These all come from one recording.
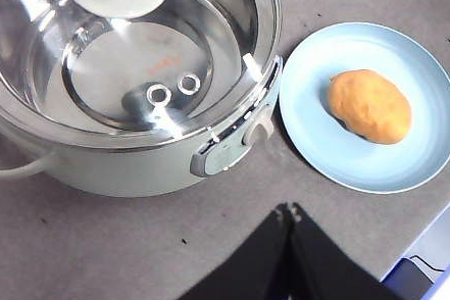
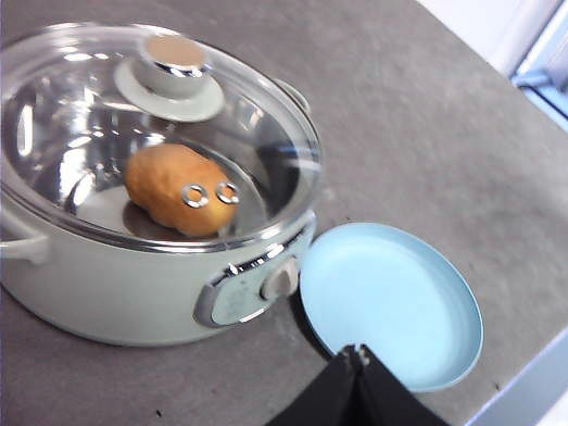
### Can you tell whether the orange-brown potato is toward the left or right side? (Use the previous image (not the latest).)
right

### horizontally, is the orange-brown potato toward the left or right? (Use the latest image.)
left

